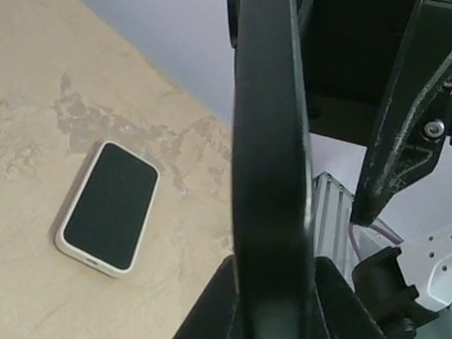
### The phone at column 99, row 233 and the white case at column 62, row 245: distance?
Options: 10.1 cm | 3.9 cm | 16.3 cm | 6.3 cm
3.9 cm

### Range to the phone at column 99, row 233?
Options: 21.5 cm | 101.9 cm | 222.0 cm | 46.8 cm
46.8 cm

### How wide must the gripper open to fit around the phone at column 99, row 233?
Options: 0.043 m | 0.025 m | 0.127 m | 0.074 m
0.074 m

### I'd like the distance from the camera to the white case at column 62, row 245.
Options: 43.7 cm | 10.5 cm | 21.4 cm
43.7 cm

